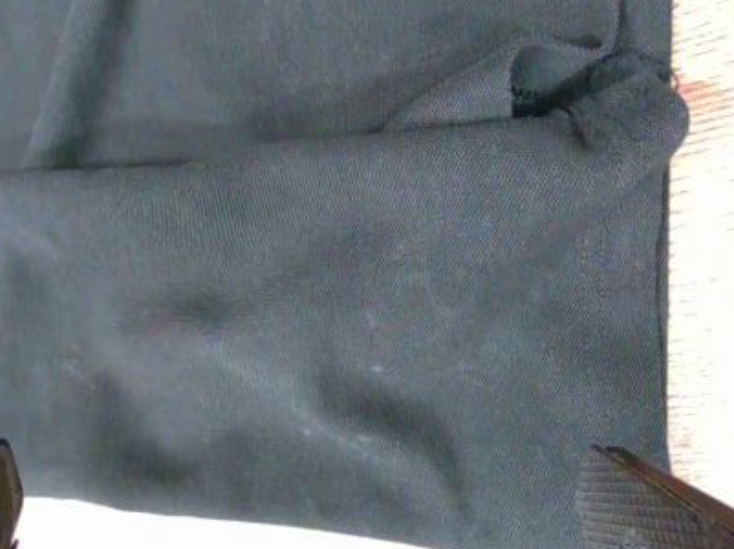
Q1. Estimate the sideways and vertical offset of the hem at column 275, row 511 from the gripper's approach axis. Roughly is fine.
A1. Left: 13 millimeters; down: 98 millimeters

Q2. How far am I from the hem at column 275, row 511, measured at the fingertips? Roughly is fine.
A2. About 128 millimeters

